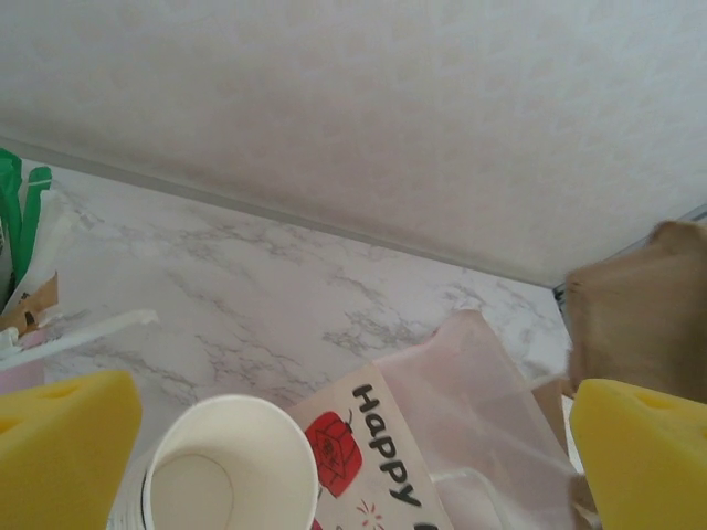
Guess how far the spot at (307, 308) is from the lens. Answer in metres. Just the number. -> 0.556
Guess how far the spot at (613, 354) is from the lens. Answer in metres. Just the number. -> 0.165
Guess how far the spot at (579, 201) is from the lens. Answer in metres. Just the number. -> 0.683
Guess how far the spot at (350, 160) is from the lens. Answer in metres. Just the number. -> 0.559
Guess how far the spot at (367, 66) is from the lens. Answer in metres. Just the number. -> 0.443
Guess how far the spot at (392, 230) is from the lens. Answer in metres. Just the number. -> 0.703
